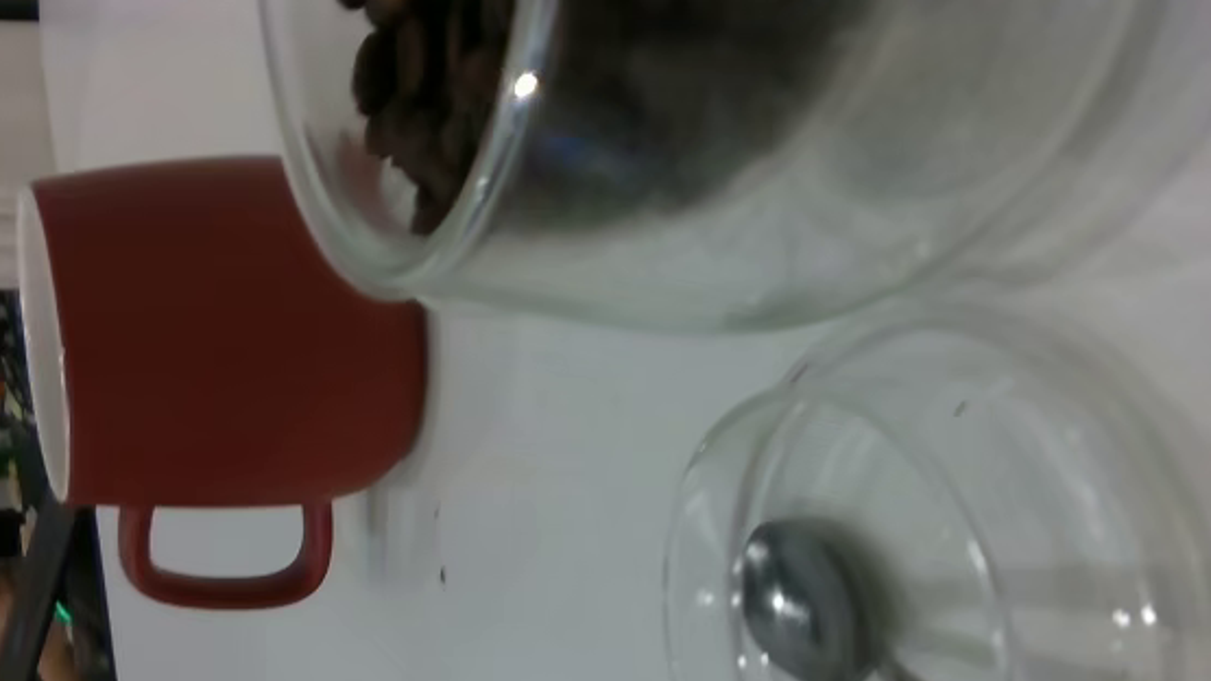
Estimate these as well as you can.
Jaw opening for the red cup? (in meters)
=> Maybe 0.110 meters.
